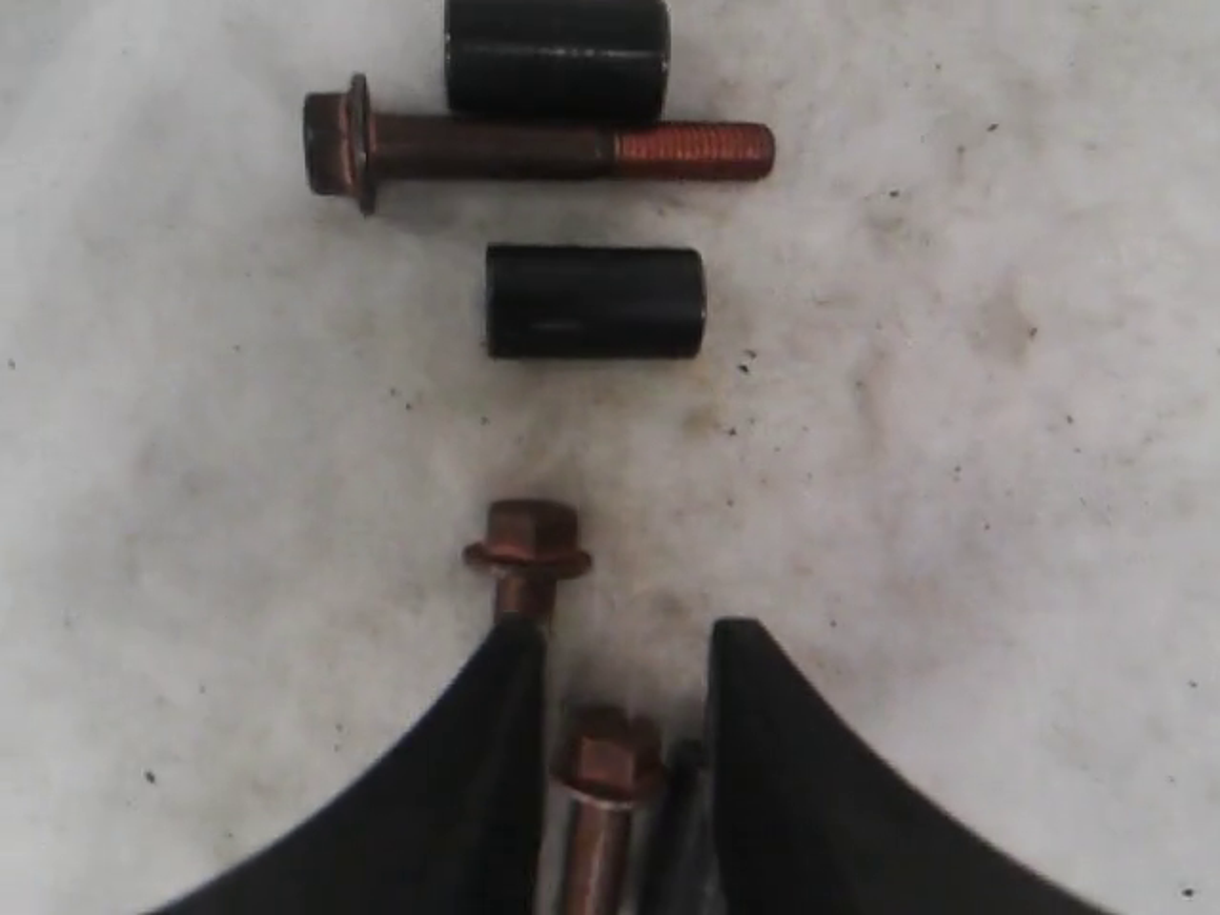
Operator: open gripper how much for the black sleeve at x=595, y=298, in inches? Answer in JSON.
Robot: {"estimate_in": 0.7}
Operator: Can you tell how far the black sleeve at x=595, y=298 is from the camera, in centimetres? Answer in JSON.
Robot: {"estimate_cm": 14.3}
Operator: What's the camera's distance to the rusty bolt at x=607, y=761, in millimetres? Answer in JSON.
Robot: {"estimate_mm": 146}
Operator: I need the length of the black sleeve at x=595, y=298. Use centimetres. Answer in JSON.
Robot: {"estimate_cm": 3.3}
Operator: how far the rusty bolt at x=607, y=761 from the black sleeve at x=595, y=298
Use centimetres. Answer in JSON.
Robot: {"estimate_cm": 7.1}
